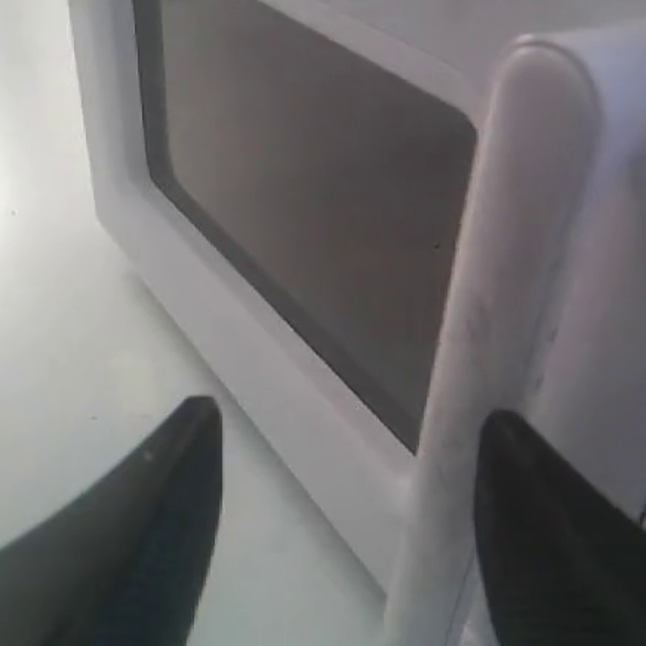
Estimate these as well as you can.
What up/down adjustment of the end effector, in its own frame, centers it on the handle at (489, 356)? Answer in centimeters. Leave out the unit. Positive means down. -1.3
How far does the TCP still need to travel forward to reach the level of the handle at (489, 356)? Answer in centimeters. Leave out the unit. 1.1
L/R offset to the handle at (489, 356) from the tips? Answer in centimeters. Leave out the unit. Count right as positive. 2.4
